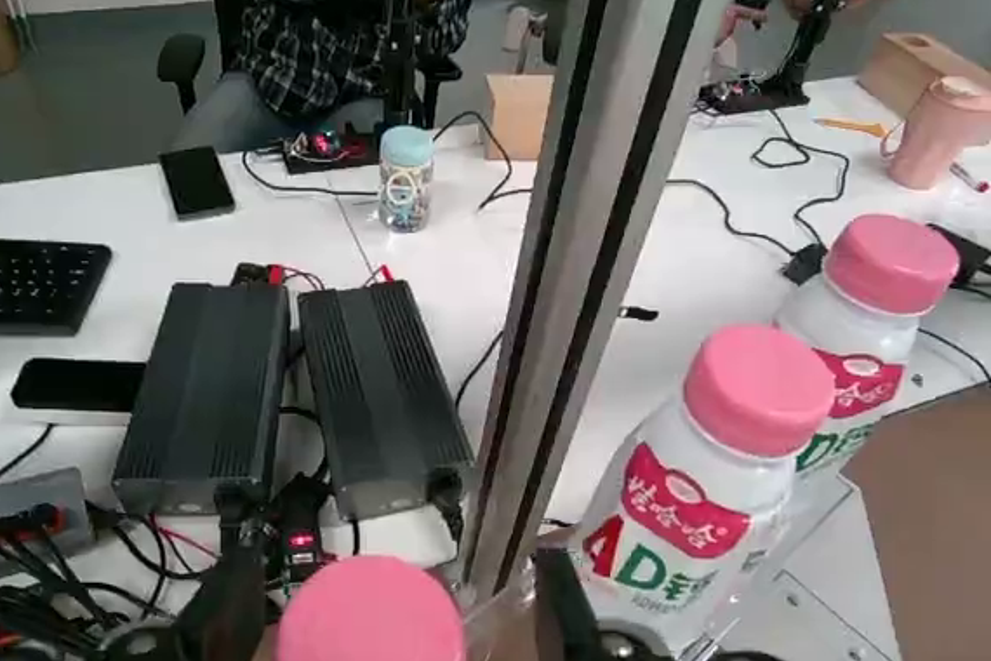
Lateral shift needed to align the end effector with the bottle near (889, 267)? 17 centimeters right
From the end effector's own viewpoint, up or down to point at the bottle near (889, 267)? up
If the hand keeps moving straight where it points, how far until the fingertips are level with the bottle near (889, 267)? about 9 centimeters
